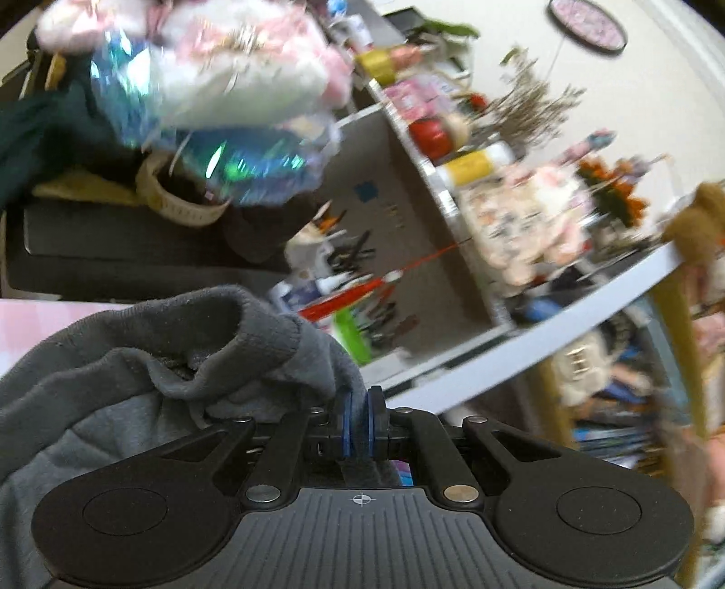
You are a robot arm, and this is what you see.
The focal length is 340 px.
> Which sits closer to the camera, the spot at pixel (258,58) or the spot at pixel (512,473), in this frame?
the spot at pixel (512,473)
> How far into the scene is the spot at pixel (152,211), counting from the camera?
8.8 inches
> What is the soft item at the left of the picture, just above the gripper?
It is a piece of grey fabric, possibly a garment.
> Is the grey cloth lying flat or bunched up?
Bunched up
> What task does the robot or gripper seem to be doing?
It seems to be handling a piece of cloth, perhaps to fold or move it.
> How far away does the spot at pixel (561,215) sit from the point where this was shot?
14.1 inches
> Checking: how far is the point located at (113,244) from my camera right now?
7.2 inches
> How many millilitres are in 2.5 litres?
2500 millilitres
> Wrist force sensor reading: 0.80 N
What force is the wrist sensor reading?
0.80 N
